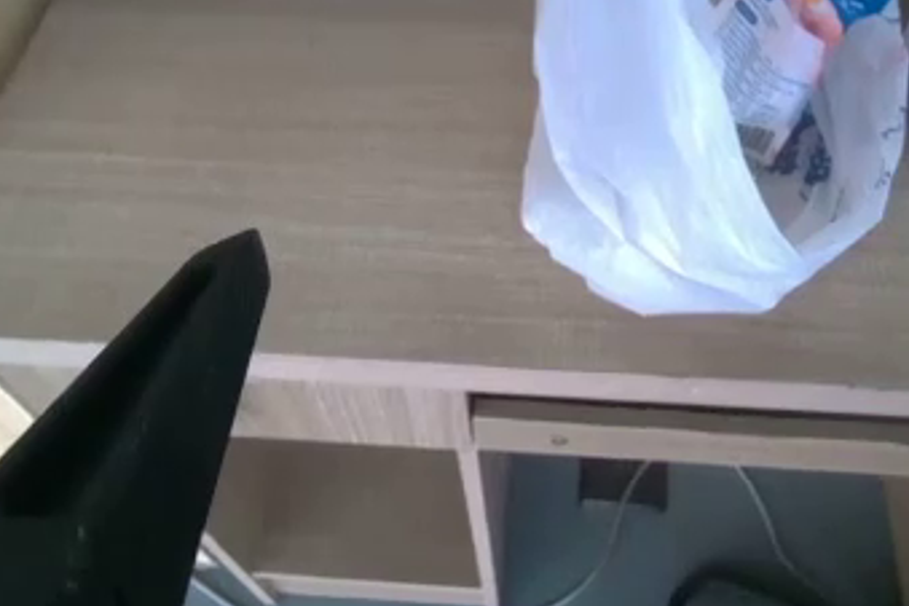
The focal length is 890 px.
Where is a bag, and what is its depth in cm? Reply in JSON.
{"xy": [693, 234], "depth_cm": 39.0}
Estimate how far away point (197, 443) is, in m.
0.10
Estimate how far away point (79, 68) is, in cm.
55.6
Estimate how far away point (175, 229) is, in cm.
48.3
